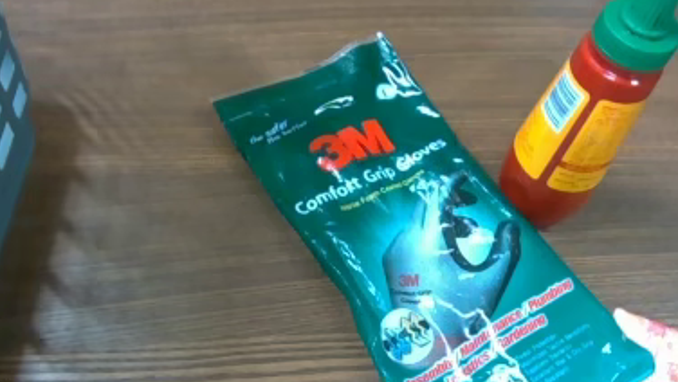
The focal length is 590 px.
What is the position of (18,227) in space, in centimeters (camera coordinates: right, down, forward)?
(-19.3, 2.3, 36.9)

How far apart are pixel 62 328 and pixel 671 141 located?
0.441 m

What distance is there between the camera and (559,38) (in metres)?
0.493

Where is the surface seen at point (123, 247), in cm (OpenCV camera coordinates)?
(-13.0, 3.5, 36.5)

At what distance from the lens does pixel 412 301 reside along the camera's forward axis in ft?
1.095

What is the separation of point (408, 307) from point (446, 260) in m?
0.037

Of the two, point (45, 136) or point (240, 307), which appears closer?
point (240, 307)

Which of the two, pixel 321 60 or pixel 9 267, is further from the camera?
pixel 321 60

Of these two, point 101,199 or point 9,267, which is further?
point 101,199

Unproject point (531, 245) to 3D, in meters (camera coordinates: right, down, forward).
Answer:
(0.115, 0.033, 0.340)

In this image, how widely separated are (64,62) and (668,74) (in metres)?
0.474

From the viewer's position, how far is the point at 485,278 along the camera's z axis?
33.3 cm

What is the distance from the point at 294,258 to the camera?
365 millimetres

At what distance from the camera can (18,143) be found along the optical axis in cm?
35.9

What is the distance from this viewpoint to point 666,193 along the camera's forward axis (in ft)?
1.337

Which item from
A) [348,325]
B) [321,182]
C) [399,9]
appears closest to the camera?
[348,325]

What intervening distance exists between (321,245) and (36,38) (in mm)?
276

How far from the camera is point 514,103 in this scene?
0.448 metres

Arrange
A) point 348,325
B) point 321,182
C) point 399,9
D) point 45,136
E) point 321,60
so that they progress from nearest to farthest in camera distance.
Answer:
point 348,325, point 321,182, point 45,136, point 321,60, point 399,9

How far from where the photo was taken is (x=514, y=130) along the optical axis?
0.433m

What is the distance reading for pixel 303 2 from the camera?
19.59 inches

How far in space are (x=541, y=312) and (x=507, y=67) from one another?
22.9 centimetres

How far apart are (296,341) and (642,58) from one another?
0.766 feet
